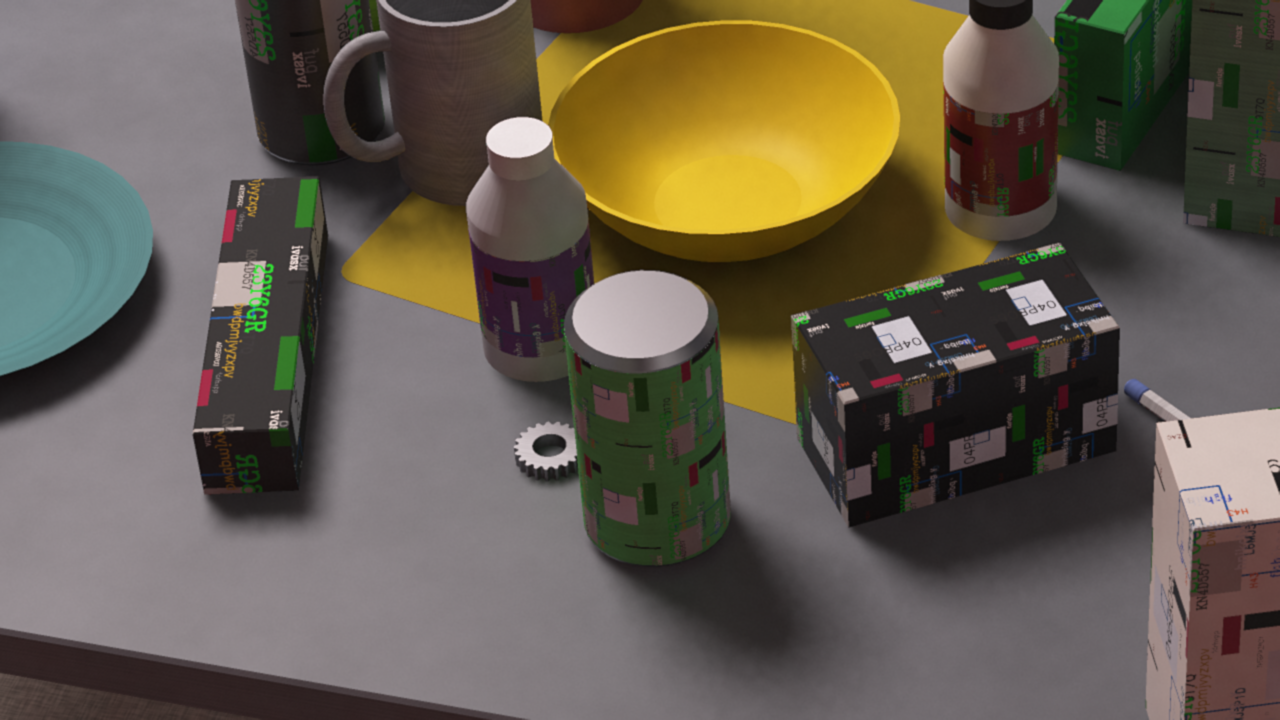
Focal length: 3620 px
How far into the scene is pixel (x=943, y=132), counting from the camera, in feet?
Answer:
6.0 feet
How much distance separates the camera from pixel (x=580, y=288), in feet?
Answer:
5.5 feet
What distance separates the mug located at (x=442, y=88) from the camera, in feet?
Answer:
5.8 feet
